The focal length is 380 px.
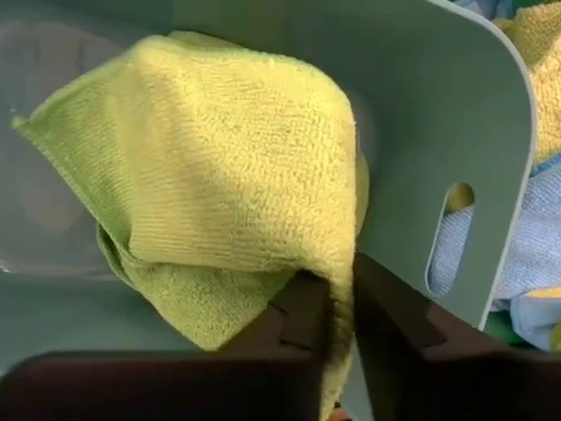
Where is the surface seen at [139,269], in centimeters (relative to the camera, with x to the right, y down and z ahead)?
(-5.0, 2.1, 13.7)

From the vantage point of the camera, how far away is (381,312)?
7.3 centimetres

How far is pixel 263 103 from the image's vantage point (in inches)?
3.97

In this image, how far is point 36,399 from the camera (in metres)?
0.04

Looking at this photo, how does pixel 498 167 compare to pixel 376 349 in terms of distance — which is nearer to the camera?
pixel 376 349

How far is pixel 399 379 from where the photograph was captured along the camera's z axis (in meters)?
0.07

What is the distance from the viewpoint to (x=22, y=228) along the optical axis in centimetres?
22.5

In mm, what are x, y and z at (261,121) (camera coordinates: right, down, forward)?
(-5, -23, 99)

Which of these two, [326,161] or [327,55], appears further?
[327,55]

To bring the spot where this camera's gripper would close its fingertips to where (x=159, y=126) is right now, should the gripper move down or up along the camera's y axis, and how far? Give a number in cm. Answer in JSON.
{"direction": "up", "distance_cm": 4.2}

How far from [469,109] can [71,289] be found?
239 millimetres

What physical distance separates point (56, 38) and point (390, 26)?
0.18 m

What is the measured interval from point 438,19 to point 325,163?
8.7cm

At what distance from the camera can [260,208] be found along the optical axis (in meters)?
0.09

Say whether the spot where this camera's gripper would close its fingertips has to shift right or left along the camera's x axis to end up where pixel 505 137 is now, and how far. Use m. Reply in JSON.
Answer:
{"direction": "right", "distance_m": 0.082}

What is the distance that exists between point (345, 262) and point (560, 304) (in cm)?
29.1

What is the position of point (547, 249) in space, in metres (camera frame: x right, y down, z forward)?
(0.144, 0.021, 0.195)

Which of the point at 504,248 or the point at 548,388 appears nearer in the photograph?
the point at 548,388

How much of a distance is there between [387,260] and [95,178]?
0.16 metres

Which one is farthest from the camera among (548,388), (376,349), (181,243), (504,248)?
(504,248)

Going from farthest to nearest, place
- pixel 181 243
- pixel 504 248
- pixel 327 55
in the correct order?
pixel 327 55, pixel 504 248, pixel 181 243

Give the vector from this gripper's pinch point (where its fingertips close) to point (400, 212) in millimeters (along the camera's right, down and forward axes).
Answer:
(54, -17, 113)

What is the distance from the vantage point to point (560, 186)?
0.566ft

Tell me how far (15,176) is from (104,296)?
3.28 inches

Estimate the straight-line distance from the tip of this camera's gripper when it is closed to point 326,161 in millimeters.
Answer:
35

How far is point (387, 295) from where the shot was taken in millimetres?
76

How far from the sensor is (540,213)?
183 millimetres
